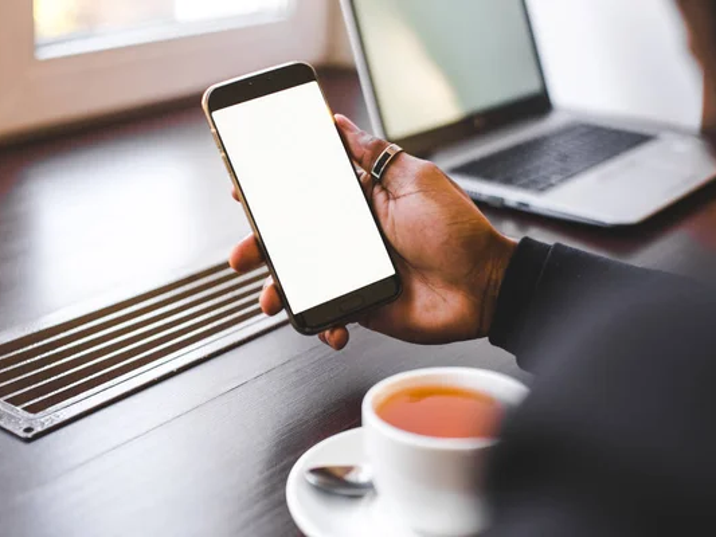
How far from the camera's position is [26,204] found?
45.6 inches

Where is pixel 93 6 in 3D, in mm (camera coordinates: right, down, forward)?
(-394, -391, 1457)

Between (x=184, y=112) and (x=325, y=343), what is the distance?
826 mm

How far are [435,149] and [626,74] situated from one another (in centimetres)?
45

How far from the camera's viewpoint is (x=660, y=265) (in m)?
1.00

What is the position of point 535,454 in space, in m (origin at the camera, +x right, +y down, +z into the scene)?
(0.06, 0.06, 0.32)

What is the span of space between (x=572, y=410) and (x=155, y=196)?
0.93 m

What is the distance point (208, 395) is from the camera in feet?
2.48

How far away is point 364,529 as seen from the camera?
22.6 inches

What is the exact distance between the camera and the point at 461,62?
1321 mm

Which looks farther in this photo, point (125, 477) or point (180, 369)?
point (180, 369)

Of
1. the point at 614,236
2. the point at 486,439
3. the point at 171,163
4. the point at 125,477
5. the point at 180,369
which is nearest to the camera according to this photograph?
the point at 486,439

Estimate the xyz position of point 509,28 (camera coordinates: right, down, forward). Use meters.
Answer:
(0.22, -0.35, 1.42)

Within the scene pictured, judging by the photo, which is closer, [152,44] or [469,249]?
[469,249]

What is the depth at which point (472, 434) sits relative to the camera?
57cm

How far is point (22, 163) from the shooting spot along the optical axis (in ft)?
4.25

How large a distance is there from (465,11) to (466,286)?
61 cm

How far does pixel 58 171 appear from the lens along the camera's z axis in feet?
4.17

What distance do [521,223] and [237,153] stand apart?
44 centimetres

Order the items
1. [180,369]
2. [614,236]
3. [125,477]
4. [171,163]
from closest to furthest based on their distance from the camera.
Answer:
[125,477], [180,369], [614,236], [171,163]

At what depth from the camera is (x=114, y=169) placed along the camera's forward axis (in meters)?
1.29

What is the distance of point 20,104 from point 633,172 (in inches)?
32.3

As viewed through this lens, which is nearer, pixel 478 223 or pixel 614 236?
pixel 478 223
